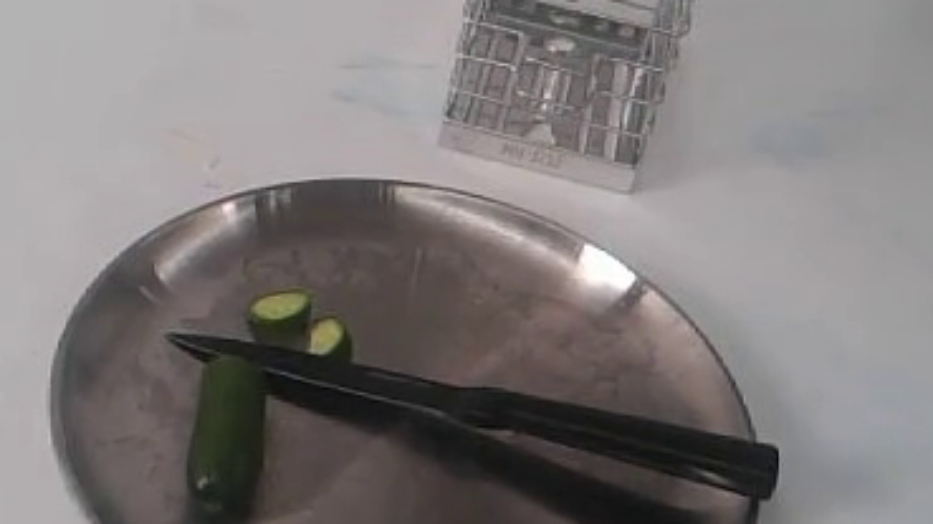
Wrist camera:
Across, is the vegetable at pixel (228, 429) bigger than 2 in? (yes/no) no
